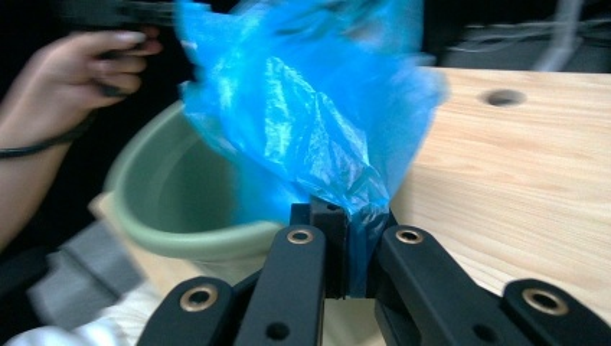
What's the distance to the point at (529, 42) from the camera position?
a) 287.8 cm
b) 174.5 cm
b
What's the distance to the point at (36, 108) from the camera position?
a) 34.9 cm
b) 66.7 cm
a
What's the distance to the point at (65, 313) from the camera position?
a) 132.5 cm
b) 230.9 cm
a
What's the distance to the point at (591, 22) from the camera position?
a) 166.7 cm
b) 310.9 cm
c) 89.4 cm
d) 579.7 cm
a
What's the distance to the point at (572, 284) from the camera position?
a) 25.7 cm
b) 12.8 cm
a
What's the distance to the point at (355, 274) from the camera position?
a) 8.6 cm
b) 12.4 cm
a
